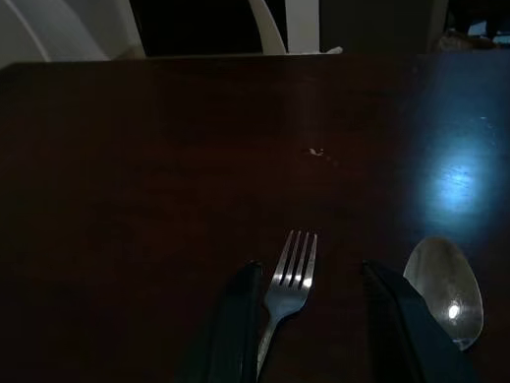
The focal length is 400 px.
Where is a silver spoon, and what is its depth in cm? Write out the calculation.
Position in the image: (432, 282)
Edge pixels: (418, 243), (480, 331)
Apparent size = √((480 − 418)² + (331 − 243)²) = 108 px
Physical size ≈ 5.7 cm
Depth = focal length × physical size ÷ apparent size = 400 × 5.7 ÷ 108 = 21.1 cm
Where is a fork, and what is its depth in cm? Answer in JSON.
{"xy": [286, 295], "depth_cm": 24.1}
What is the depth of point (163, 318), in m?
0.24
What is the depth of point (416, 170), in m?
0.33
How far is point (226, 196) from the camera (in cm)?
33.4
